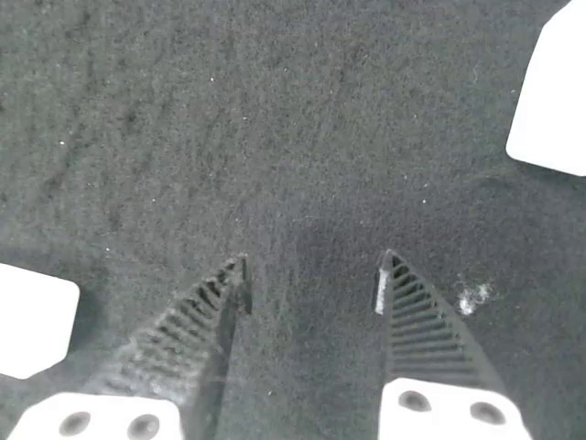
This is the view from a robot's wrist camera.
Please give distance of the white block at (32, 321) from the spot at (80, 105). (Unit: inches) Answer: 3.1 inches
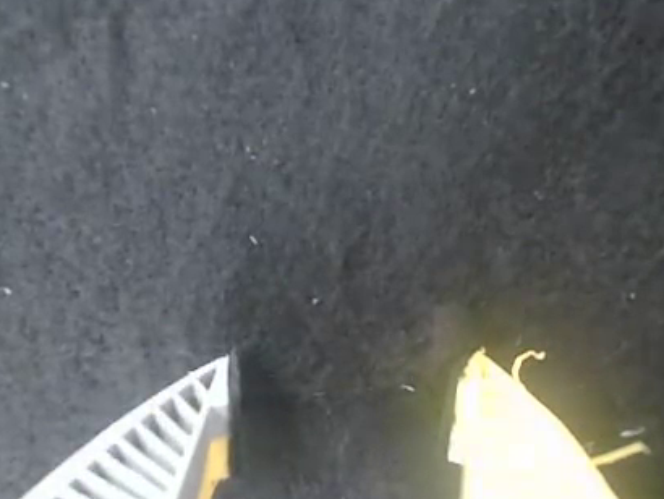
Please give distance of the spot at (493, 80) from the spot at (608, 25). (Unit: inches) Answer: 0.7 inches
